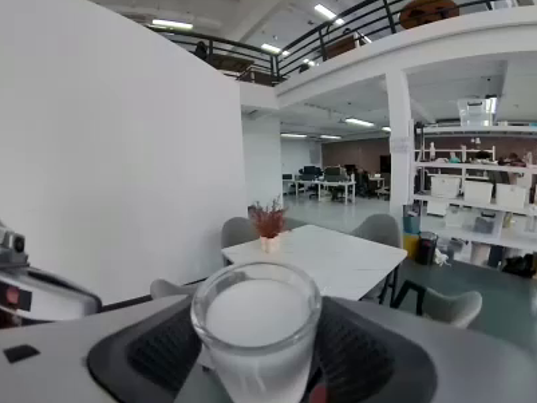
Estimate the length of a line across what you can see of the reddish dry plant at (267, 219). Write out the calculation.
Real span ≈ 15.9 cm
Opposite edges: (253, 222), (285, 216)
Span in pixels = √((285 - 253)² + (222 - 216)²) = 33 px
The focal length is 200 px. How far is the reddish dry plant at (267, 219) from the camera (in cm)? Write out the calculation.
Depth = focal length × real span / span in pixels = 200 × 15.9 / 33 = 96.4 cm
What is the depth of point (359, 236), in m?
1.451
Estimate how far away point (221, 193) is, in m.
1.831
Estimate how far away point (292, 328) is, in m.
0.083
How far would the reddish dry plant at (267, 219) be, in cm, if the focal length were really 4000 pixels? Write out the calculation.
Depth = focal length × real span / span in pixels = 4000 × 15.9 / 33 = 1927.3 cm
